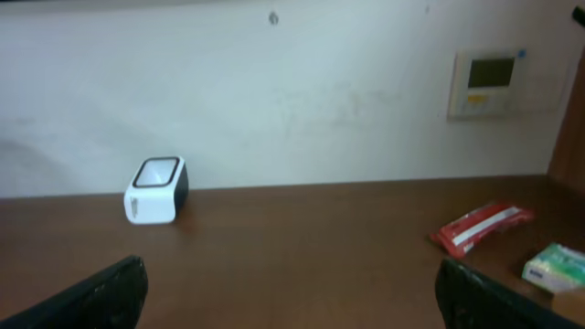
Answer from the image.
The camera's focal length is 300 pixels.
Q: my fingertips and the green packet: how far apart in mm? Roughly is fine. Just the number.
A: 403
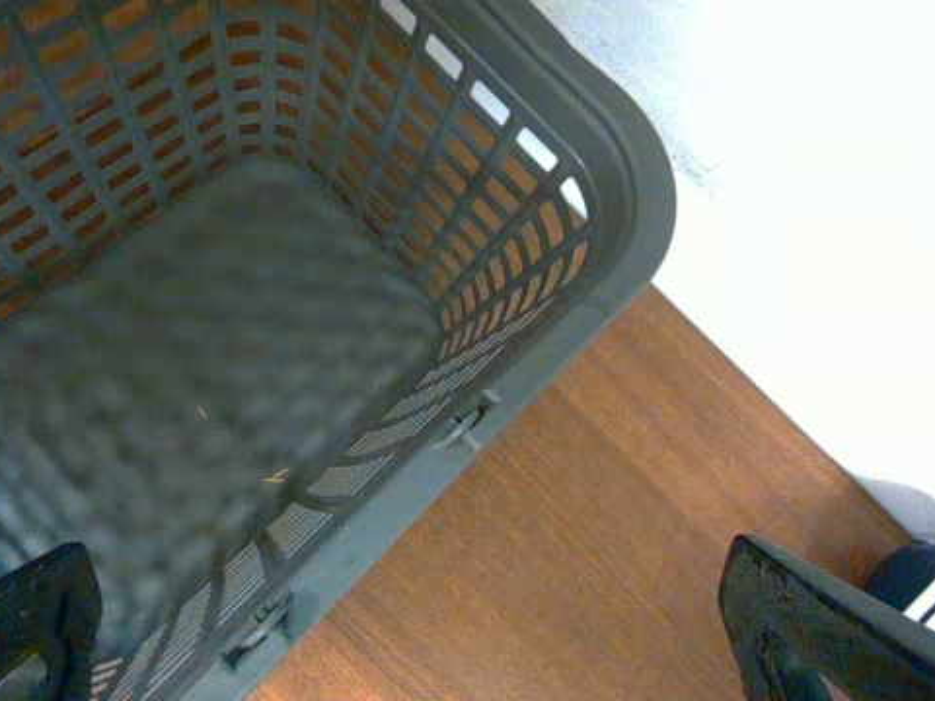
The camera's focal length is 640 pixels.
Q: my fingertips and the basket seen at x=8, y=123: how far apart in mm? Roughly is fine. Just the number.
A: 344
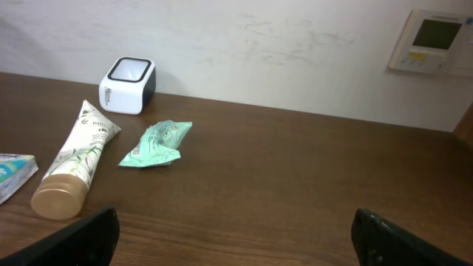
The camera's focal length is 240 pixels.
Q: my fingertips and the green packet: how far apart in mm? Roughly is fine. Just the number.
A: 280
